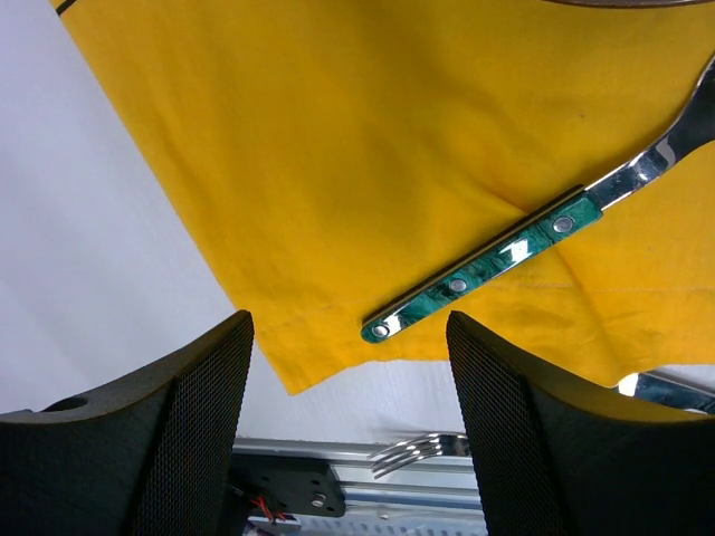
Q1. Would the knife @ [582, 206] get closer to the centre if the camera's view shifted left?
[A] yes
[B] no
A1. [B]

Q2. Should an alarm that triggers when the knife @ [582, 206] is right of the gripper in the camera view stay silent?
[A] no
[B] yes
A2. [A]

